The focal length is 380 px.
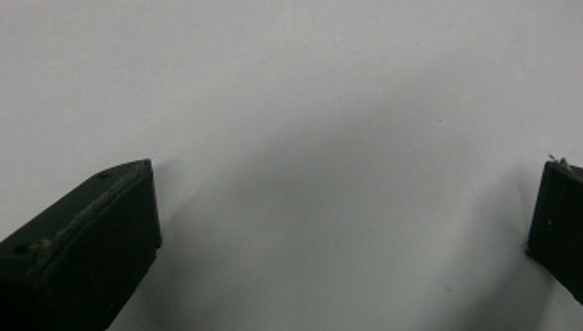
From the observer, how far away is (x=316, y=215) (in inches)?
4.18

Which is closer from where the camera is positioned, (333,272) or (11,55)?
(333,272)

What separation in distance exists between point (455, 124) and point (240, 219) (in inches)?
2.77

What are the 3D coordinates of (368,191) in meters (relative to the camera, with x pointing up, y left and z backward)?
(-0.007, -0.022, -0.108)

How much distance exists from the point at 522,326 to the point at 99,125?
130mm

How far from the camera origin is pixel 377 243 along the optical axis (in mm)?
102

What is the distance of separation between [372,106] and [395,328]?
63 mm

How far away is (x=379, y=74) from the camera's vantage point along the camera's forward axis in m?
0.122

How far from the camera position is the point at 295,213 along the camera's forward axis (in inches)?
4.20

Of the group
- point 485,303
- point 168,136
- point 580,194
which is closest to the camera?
point 580,194

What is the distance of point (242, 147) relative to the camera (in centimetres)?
11.5

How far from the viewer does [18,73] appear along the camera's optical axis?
0.421ft

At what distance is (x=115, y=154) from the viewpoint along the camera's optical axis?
11.6 cm

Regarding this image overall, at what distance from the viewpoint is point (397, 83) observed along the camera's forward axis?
0.121 m

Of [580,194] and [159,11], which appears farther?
[159,11]

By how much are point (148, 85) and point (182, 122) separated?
19 mm

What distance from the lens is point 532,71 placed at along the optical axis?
120 millimetres

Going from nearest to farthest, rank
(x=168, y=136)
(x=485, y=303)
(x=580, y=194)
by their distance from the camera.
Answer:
(x=580, y=194)
(x=485, y=303)
(x=168, y=136)

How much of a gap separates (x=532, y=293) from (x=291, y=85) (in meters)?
0.089

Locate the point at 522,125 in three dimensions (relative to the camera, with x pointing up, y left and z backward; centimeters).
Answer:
(1.2, -7.1, -11.3)

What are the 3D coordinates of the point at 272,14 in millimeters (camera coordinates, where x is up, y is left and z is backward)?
(54, 7, -133)

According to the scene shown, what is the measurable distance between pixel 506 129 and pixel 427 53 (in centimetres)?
3.5

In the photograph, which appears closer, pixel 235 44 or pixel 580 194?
pixel 580 194
